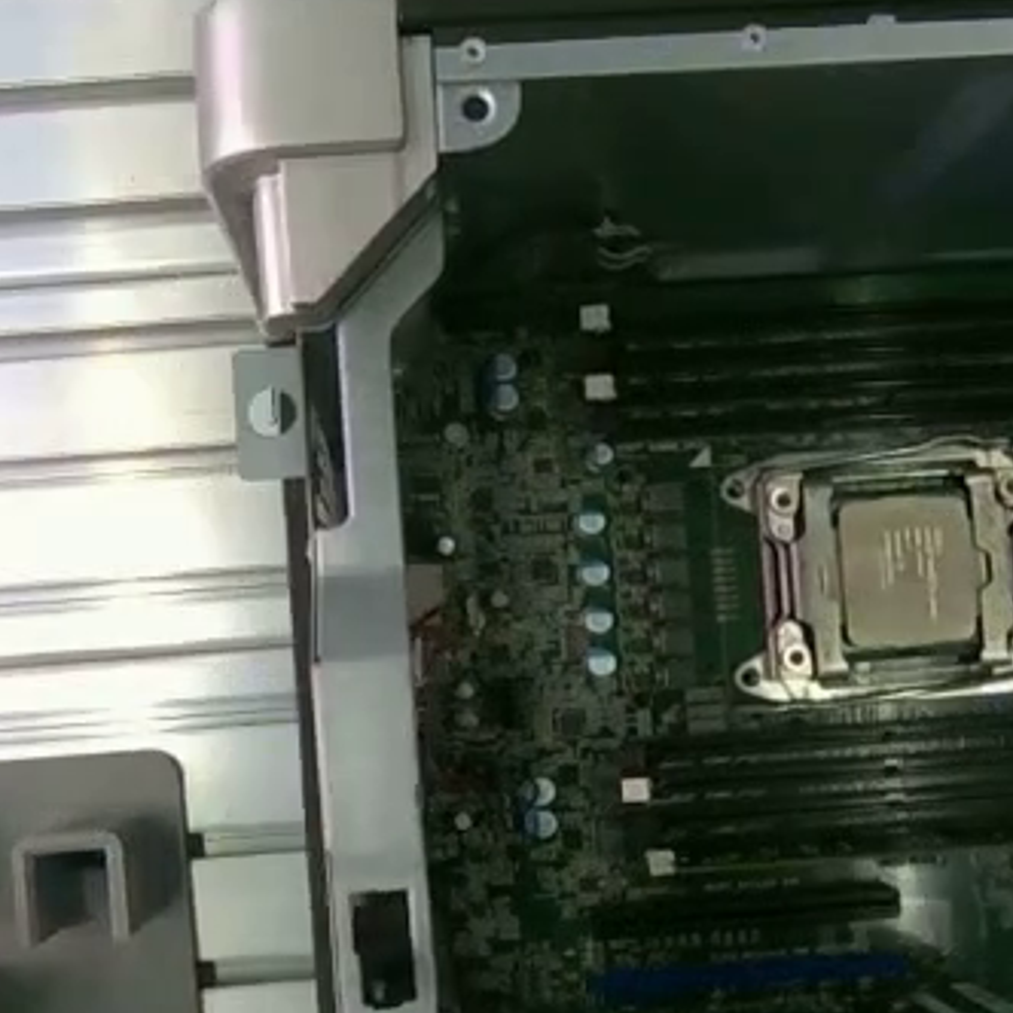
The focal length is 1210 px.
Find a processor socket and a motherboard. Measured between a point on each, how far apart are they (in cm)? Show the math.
Processor socket: at (898, 553), depth ≈ 35.5 cm
Motherboard: at (892, 688), depth ≈ 35.7 cm
Gap in the image plane ≈ 4.0 cm
Depth gap = 35.7 - 35.5 = 0.2 cm
Total distance = sqrt(gap in the image plane^2 + depth gap^2) = sqrt(4.0^2 + 0.2^2) = 4.0 cm
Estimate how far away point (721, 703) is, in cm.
35.8
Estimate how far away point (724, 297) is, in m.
0.362
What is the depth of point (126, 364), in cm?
37.8
